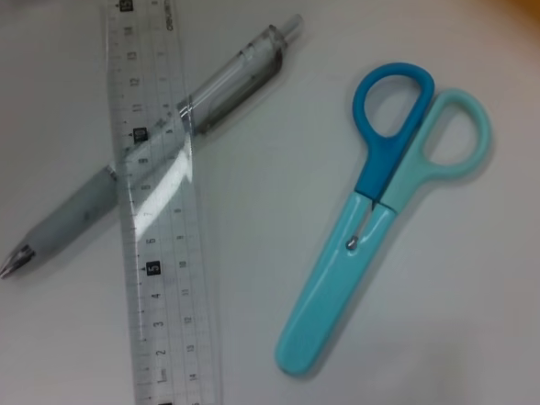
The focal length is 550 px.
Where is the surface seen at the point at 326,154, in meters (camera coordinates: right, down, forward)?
(0.022, -0.018, 0.213)

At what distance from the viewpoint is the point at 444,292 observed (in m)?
0.200

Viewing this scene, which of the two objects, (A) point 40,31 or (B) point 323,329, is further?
(A) point 40,31

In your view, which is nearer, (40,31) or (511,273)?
(511,273)

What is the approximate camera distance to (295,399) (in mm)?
195

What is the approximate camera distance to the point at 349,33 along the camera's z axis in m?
0.223

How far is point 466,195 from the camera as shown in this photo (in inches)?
8.15

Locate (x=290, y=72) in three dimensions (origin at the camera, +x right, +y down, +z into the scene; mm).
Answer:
(8, -52, 221)

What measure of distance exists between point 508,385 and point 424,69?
12.0 centimetres

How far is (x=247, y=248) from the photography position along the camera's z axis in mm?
207

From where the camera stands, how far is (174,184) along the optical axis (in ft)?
0.686

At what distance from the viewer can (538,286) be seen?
0.199 metres

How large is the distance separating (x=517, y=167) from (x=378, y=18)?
0.079 metres

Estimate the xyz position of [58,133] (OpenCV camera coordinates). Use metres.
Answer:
(-0.083, -0.027, 0.220)

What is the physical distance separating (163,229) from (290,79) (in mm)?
77

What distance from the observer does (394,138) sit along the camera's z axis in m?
0.207

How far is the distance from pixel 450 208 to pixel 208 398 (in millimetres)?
111

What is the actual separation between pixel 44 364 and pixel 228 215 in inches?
3.32

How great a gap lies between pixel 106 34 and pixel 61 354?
0.123m

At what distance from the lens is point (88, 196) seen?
0.674ft
